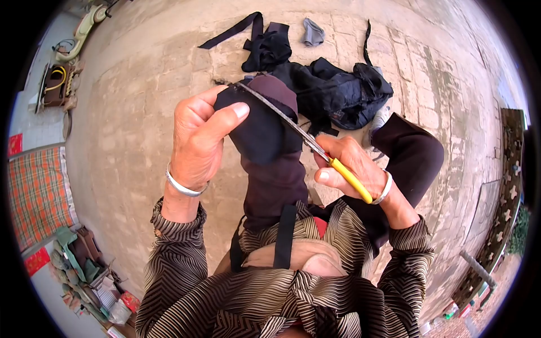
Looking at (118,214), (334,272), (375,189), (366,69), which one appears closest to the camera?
(375,189)

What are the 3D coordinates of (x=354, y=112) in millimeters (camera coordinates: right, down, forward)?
(350, -243, 646)

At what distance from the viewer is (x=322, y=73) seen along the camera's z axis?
0.598m

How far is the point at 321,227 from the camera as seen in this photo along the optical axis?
337 mm

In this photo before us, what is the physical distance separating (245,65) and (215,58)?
7.18 inches

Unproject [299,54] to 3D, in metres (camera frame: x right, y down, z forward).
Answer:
(0.130, -0.535, 0.667)

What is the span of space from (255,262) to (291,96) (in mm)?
363

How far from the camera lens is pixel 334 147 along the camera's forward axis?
21.1cm

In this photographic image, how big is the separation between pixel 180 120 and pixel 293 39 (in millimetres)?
794

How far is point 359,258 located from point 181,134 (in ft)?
1.295

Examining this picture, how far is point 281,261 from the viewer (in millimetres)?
292

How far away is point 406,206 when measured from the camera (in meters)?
0.205

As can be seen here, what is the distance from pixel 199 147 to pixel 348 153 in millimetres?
167

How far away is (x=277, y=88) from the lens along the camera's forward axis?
0.990 ft

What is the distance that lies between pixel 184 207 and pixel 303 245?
233 millimetres

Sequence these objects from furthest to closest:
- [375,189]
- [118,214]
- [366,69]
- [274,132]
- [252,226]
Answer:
1. [118,214]
2. [366,69]
3. [252,226]
4. [375,189]
5. [274,132]

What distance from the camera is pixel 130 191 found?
35.29 inches

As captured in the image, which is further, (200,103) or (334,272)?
(334,272)

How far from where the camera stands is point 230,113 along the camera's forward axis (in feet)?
0.458

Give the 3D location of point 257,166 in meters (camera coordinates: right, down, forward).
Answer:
(-0.027, -0.006, 0.334)

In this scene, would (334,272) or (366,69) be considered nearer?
(334,272)

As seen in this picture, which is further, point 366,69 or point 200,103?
point 366,69

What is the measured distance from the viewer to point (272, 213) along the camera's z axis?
14.19 inches
